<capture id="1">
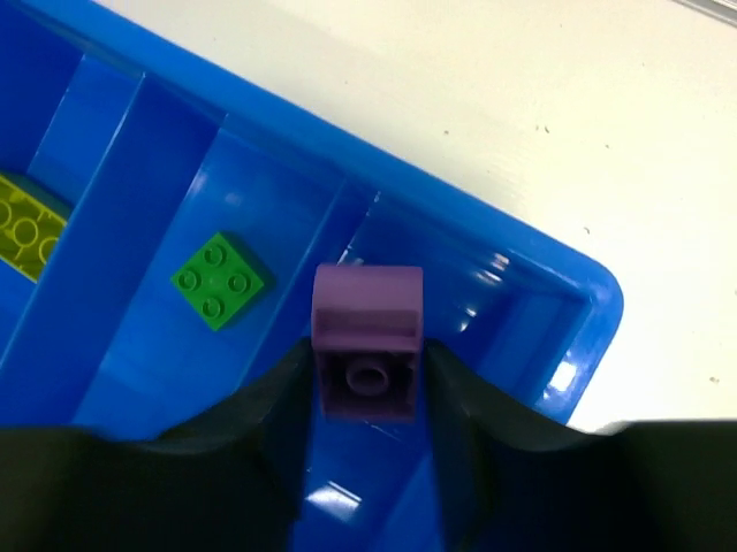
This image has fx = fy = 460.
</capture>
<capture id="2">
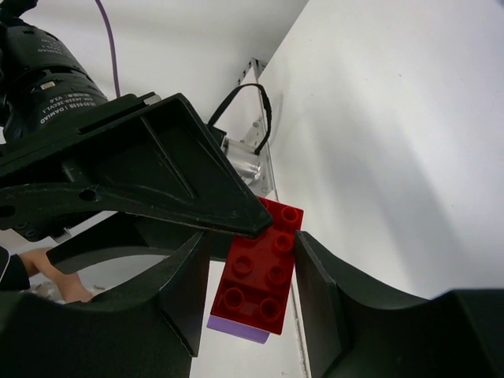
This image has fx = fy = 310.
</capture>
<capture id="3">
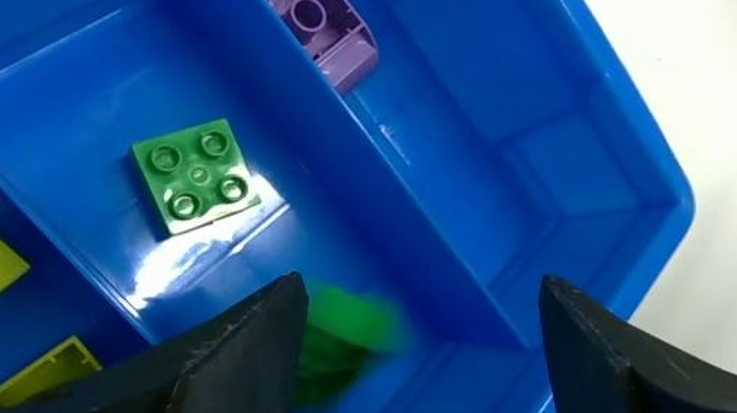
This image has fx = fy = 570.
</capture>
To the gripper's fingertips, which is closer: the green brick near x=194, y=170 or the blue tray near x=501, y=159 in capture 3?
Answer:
The green brick
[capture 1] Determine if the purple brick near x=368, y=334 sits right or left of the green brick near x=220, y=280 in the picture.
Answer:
Right
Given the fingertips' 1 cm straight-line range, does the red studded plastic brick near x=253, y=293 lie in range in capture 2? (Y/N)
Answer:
N
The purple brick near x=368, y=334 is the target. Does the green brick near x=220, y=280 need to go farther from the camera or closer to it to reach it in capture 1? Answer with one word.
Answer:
Closer
